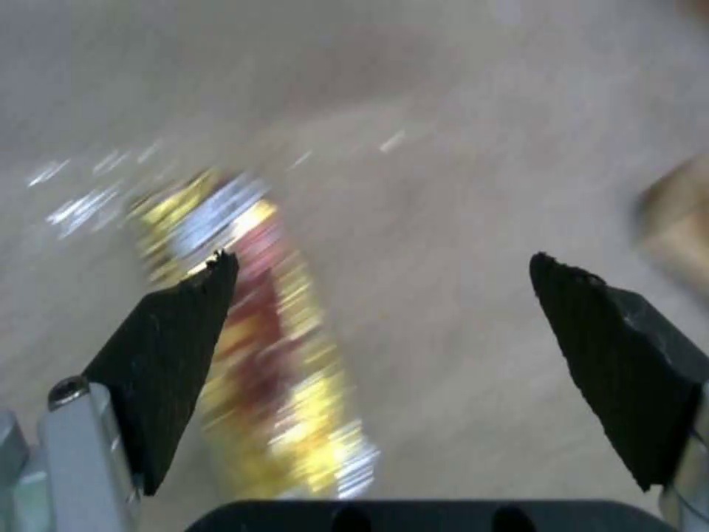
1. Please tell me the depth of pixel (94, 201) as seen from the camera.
about 21.9 cm
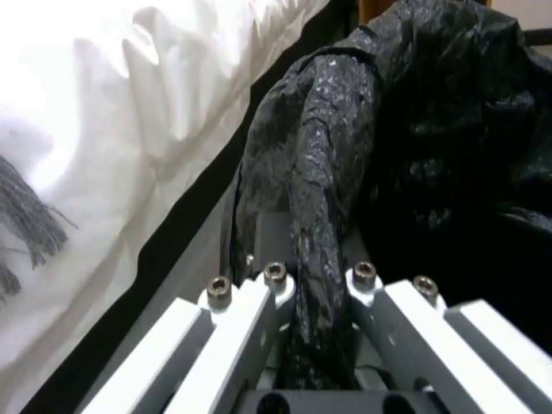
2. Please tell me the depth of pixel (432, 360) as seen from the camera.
about 6.7 cm
